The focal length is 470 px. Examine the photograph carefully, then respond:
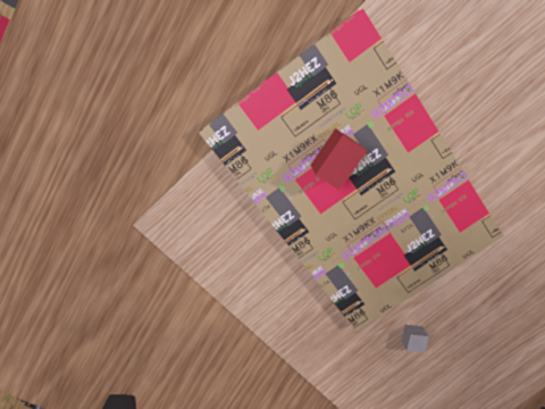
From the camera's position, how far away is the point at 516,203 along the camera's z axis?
1.413 feet

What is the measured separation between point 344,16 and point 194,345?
336 mm

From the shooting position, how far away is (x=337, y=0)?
376mm

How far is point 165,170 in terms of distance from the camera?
414 mm

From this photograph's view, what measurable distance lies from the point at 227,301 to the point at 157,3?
26.8 cm

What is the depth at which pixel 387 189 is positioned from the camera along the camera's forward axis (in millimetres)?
406

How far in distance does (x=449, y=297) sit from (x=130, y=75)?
359 mm

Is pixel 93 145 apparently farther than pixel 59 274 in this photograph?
No

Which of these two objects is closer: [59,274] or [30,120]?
[30,120]

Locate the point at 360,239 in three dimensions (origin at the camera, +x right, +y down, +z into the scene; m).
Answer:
(0.079, 0.031, 0.419)

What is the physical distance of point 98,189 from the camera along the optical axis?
0.417 m

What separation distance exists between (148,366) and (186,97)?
10.60 inches

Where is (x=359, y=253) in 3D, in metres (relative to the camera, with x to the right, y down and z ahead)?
(0.079, 0.045, 0.424)

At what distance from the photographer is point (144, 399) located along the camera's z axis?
1.588 feet

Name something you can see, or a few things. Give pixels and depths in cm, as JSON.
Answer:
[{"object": "book", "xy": [387, 197], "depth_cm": 40.8}, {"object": "block", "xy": [337, 159], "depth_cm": 35.9}, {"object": "cube", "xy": [414, 339], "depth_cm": 44.9}]

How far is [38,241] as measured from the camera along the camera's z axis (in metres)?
0.429

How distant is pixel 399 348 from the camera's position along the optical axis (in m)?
0.473
